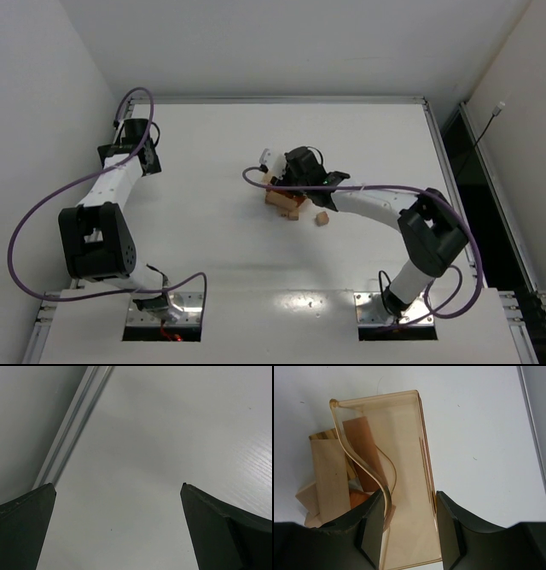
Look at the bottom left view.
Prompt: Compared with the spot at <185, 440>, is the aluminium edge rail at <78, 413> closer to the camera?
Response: no

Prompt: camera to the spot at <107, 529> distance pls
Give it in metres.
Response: 0.307 metres

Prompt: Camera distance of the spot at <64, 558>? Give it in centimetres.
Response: 34.3 centimetres

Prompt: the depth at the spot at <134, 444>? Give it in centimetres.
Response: 27.2 centimetres

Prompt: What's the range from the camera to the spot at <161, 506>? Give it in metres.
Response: 0.274 metres

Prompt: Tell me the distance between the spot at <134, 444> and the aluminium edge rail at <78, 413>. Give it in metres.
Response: 0.101 metres

